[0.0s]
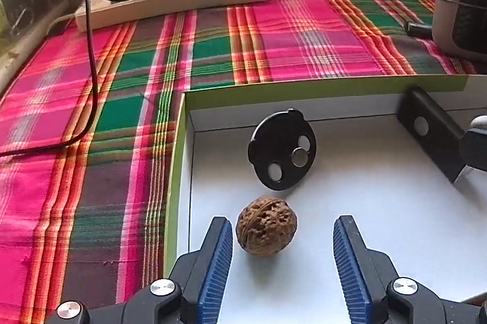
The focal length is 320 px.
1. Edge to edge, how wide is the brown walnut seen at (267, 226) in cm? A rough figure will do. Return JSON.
{"result_cm": 3}
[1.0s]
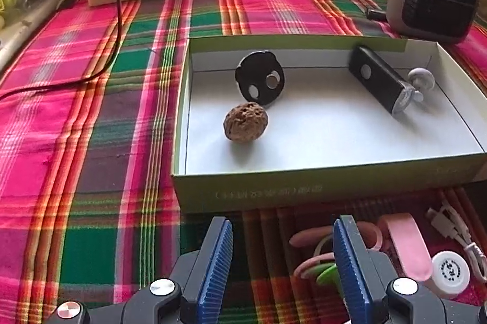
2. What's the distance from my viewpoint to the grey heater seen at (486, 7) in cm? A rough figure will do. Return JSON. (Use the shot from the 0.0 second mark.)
{"result_cm": 24}
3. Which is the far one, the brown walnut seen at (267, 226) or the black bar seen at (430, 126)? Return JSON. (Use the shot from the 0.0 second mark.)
{"result": "black bar"}
